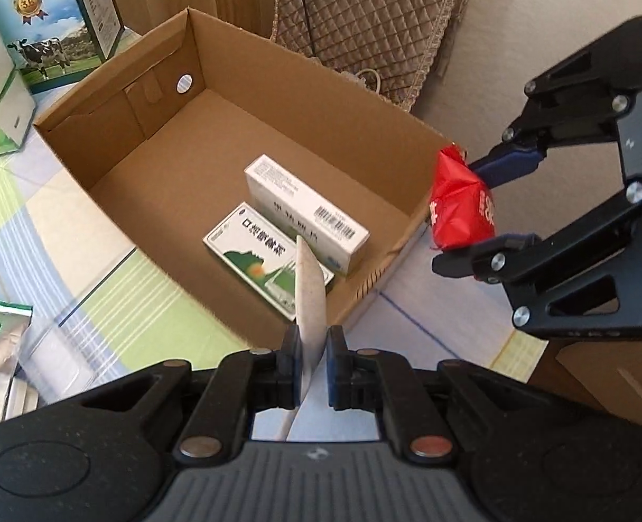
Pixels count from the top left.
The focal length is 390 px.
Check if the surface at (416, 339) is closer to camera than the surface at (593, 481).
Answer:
no
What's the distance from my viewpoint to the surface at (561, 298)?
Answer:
~11.2 centimeters
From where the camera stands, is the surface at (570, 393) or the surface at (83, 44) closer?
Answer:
the surface at (83, 44)
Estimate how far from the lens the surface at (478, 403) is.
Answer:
~7.6 centimeters
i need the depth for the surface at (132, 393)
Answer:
~8.0 centimeters
